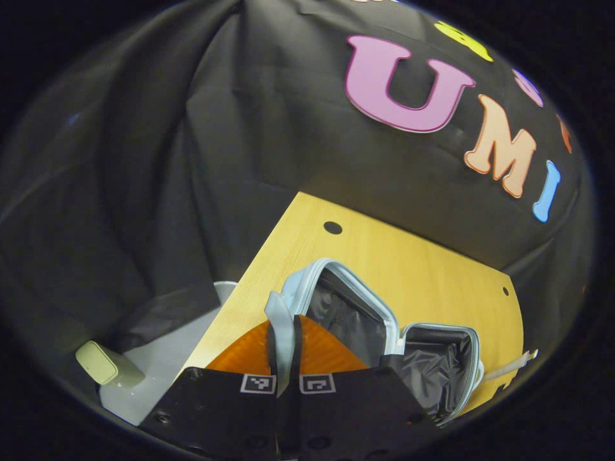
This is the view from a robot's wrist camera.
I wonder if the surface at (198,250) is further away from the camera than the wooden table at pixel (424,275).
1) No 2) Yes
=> 2
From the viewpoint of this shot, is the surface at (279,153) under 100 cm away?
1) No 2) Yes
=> 2
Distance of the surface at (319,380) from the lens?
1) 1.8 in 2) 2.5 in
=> 2
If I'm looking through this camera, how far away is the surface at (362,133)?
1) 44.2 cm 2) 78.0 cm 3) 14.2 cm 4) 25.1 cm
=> 1
